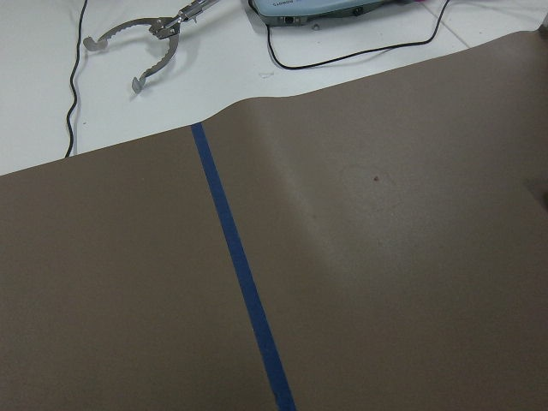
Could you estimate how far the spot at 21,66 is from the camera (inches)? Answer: 23.7
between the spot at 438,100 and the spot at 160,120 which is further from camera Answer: spot at 160,120
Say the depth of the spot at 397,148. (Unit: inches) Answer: 13.1
